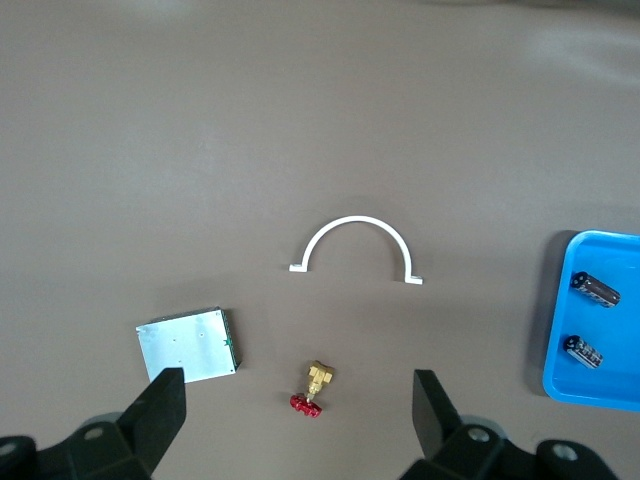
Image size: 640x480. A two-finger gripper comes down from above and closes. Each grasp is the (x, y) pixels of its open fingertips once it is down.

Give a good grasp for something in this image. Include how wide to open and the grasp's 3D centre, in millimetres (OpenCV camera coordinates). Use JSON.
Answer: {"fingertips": [[301, 380], [325, 390]], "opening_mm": 41, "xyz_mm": [-15, 220, 604]}

